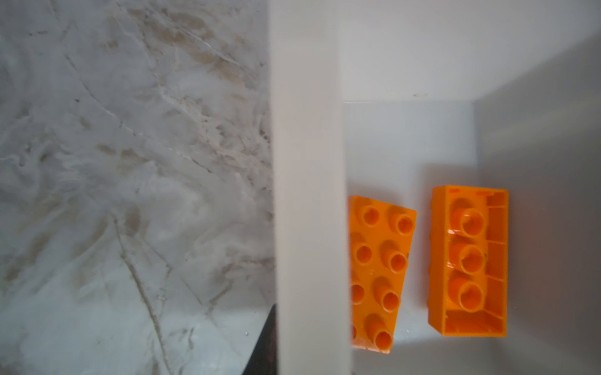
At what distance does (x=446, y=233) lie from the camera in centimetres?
9.8

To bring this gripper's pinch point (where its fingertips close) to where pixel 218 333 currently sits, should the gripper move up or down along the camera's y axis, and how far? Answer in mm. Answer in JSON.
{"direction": "down", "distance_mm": 20}

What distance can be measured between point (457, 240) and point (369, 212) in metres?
0.045

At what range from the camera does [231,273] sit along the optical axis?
0.119 meters

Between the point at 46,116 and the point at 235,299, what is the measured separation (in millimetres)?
142

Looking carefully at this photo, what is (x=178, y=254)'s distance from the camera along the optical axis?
0.118 metres

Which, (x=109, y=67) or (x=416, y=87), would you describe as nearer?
(x=416, y=87)

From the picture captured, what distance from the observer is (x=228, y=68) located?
0.122m

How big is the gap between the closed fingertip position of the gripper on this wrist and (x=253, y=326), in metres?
0.038

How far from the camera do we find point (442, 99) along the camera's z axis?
10.3 centimetres

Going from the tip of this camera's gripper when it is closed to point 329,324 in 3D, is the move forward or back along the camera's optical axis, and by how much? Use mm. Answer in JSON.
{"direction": "back", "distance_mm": 54}

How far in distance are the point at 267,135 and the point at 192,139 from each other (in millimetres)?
43

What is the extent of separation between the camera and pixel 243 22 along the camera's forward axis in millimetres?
123

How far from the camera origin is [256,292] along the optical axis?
119 millimetres

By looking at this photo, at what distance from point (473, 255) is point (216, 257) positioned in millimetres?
129

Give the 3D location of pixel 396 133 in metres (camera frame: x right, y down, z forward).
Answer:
(0.050, -0.030, 0.105)

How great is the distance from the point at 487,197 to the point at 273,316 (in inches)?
4.29

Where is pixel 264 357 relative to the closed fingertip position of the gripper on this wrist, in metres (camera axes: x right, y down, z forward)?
(-0.009, -0.006, -0.031)

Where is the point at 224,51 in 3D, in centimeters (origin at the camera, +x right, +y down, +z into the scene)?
(-4.2, -8.0, 12.2)

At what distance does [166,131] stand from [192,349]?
4.54 inches

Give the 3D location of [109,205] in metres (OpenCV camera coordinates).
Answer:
(-0.104, 0.004, 0.117)

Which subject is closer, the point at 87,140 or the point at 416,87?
the point at 416,87

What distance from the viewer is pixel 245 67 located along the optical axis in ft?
0.402

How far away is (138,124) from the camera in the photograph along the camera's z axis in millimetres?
119

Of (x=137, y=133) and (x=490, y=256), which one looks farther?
(x=137, y=133)
